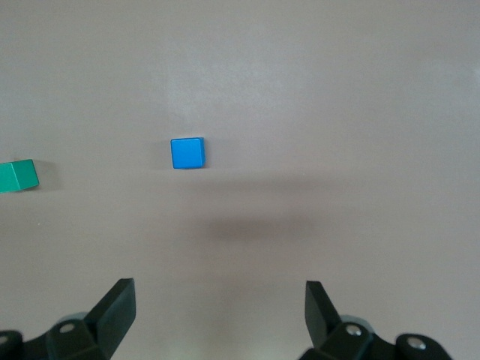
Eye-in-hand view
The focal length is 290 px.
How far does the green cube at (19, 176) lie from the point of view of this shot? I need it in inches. Close to 19.6in.
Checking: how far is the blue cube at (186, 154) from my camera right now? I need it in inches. It's 19.1in away.
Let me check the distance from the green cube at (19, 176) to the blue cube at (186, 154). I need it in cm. About 29.6cm.
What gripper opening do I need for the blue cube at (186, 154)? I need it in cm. Best guess: 5.7cm.
